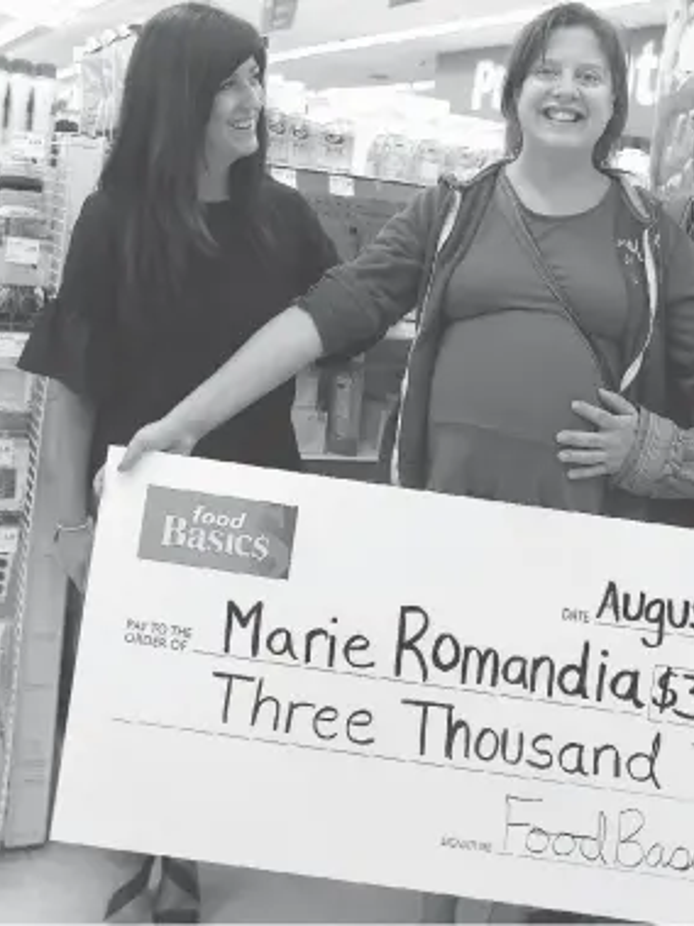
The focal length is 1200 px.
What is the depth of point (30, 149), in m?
2.570
